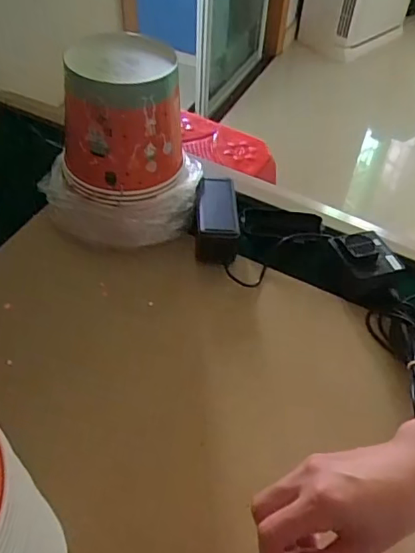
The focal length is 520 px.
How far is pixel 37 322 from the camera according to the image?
0.624 m

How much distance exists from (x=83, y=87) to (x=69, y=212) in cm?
16.9

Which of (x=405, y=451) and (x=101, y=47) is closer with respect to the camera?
(x=405, y=451)

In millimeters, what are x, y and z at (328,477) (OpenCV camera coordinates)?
(77, 128, 325)

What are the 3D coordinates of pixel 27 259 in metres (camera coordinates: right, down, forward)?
(-0.235, -0.022, 0.674)

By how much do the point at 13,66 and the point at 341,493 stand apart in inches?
43.56

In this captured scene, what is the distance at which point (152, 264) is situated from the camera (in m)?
0.669

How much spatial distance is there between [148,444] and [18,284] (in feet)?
0.898

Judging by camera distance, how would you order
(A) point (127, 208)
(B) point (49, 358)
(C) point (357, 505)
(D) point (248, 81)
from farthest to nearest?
(D) point (248, 81)
(A) point (127, 208)
(B) point (49, 358)
(C) point (357, 505)

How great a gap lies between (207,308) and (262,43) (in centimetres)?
239.3

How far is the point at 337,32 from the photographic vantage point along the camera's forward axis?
8.372 feet

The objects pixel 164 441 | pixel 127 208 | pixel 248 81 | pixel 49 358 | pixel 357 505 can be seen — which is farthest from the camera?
pixel 248 81

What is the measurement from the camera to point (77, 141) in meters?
0.620

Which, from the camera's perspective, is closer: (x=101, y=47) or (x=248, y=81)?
(x=101, y=47)

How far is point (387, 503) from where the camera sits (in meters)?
0.322

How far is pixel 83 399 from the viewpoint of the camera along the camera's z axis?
56.3 centimetres

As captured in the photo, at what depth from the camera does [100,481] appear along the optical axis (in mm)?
491

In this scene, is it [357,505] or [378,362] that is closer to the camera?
[357,505]

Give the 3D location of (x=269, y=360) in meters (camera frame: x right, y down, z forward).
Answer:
(0.073, 0.099, 0.610)

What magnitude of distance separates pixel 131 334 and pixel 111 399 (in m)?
0.089

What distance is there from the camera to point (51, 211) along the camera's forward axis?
0.695 m

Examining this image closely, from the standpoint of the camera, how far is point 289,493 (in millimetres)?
333

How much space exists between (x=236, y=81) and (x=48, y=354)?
7.247ft
